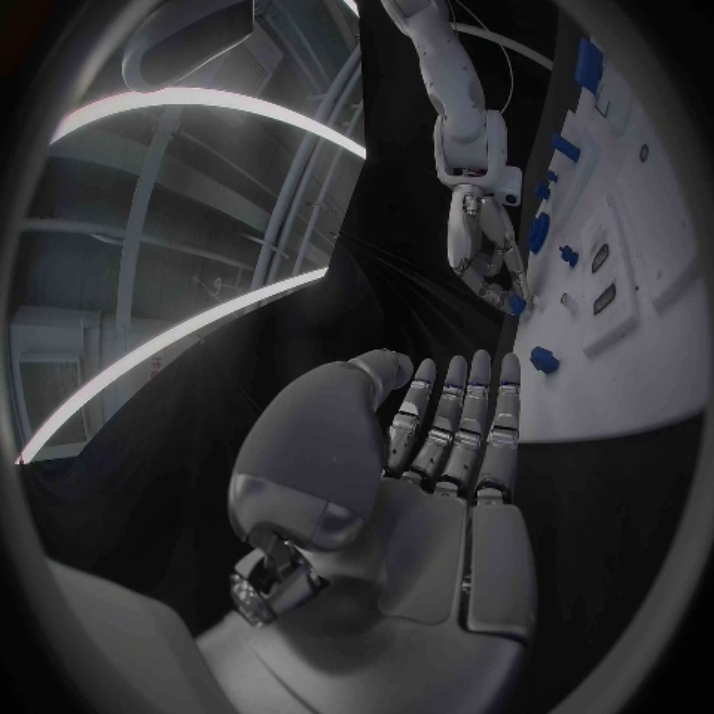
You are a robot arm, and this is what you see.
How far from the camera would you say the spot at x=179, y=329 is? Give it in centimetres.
About 113.0cm from the camera.

